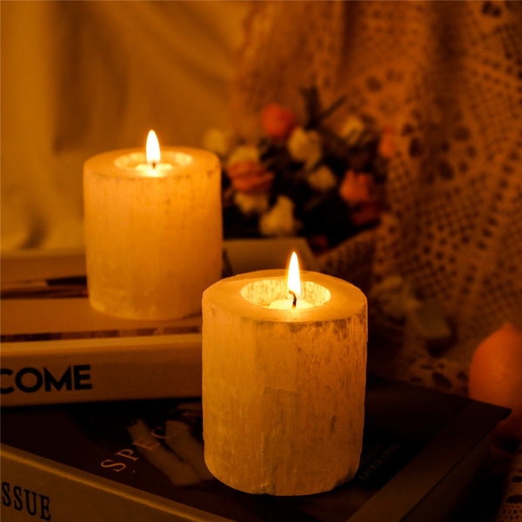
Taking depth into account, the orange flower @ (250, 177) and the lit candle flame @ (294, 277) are 10.8 inches apart.
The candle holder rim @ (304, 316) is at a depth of 23.8 inches.
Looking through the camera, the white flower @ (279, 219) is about 34.8 inches away.
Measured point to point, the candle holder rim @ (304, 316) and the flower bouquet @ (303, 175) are 13.0 inches apart.
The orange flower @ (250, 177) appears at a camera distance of 35.3 inches.
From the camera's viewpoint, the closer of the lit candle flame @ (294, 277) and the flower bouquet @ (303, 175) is the lit candle flame.
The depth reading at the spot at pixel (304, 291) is 25.4 inches.
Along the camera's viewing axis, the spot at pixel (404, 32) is 36.9 inches out.
